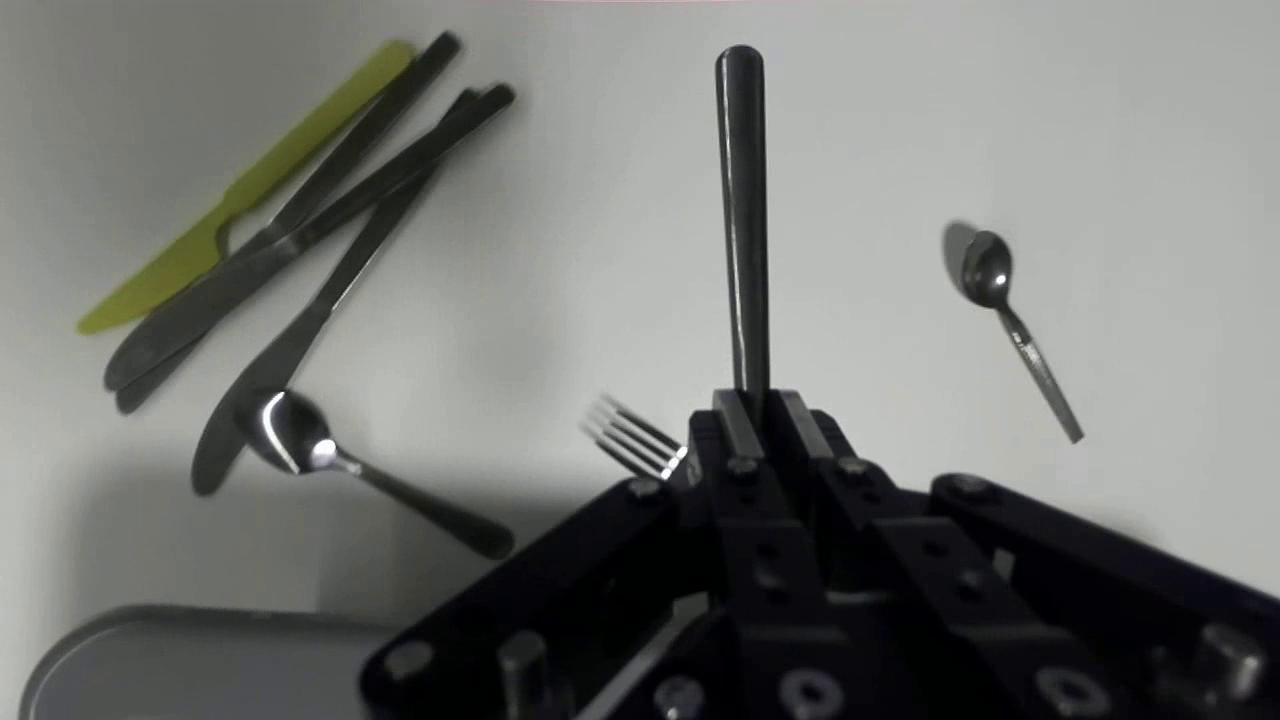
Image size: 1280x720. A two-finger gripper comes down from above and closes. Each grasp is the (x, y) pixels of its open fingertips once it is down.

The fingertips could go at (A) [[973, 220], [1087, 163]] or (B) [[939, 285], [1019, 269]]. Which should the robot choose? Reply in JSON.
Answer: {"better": "B", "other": "finger_hits_object"}

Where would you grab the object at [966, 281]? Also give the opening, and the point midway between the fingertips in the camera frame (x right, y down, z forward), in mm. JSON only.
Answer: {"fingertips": [[939, 283], [1018, 261]], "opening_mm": 46, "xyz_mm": [181, -45, 354]}

